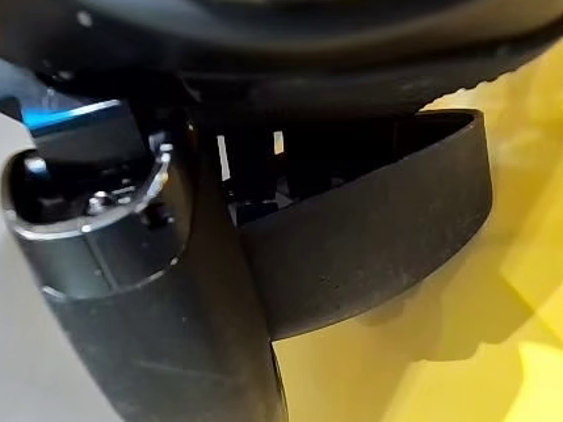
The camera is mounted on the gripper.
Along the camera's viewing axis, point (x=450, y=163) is 0.101 metres out.
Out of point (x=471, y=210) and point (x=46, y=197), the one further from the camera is point (x=471, y=210).
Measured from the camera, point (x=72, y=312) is 0.061 metres away.
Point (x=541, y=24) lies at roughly 0.066 metres from the camera.
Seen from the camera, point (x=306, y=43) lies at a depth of 0.056 metres.
